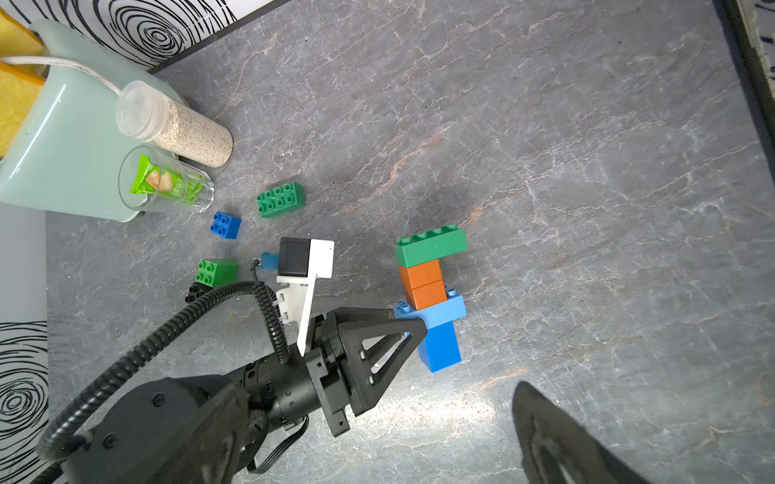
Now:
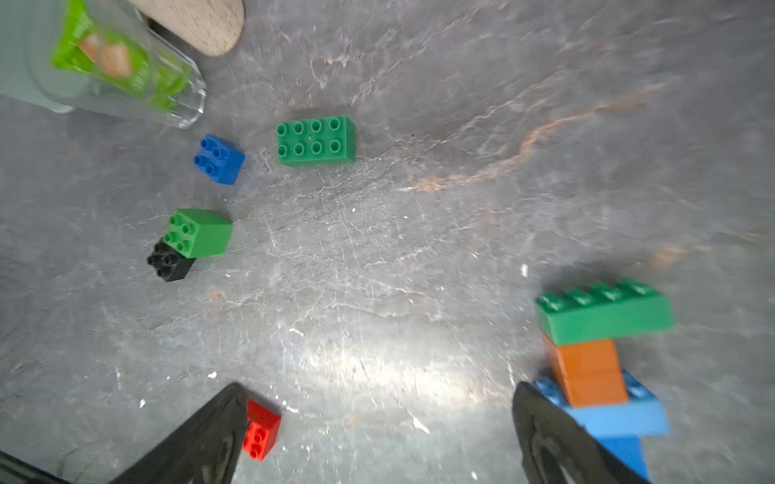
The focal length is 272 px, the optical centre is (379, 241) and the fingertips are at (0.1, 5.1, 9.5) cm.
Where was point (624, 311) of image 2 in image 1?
[443, 240]
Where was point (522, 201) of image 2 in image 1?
[398, 203]
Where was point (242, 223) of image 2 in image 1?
[244, 261]
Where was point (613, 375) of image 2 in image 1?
[439, 283]
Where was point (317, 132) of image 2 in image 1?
[279, 193]
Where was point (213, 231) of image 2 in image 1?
[226, 267]
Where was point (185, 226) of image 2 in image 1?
[208, 266]
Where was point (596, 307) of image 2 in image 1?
[428, 239]
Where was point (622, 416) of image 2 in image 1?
[443, 309]
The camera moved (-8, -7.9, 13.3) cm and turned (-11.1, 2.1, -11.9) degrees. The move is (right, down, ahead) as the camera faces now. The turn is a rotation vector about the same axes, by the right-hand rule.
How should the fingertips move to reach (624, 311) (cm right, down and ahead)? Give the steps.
Same point in image 1: (443, 240)
Lens distortion: small
Without the rotation = (443, 240) rotated by (11.1, -2.1, 11.9) degrees = (438, 200)
Shift in x = 438 - 624 = -186 px
Pixels from centre = 438 - 379 = 59 px
Depth = (focal length × move right - pixels from centre × move ahead) / shift = (272 × (-8) - 59 × 13.3) / (-186) = (-2176 - 784.7) / (-186) = -2960.7 / (-186) = 15.9 cm
Right of the camera ≈ 14.4 cm
Down from the camera ≈ 3.9 cm
Offset = (right, down, depth) - fingertips = (14.4, 3.9, 15.9) - (0.1, 5.1, 9.5) = (14.3, -1.2, 6.4) cm
Between the fingers? no
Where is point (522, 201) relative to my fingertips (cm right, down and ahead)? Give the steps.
Same point in image 1: (398, 203)
Lens distortion: small
Without the rotation = (398, 203) rotated by (11.1, -2.1, 11.9) degrees = (402, 152)
Shift in x = 402 - 522 = -120 px
Pixels from centre = 402 - 379 = 23 px
Depth = (focal length × move right - pixels from centre × move ahead) / shift = (272 × (-8) - 23 × 13.3) / (-120) = (-2176 - 305.9) / (-120) = -2481.9 / (-120) = 20.7 cm
Right of the camera ≈ 10.9 cm
Down from the camera ≈ -2.8 cm
Offset = (right, down, depth) - fingertips = (10.9, -2.8, 20.7) - (0.1, 5.1, 9.5) = (10.8, -7.9, 11.2) cm
Between the fingers? no
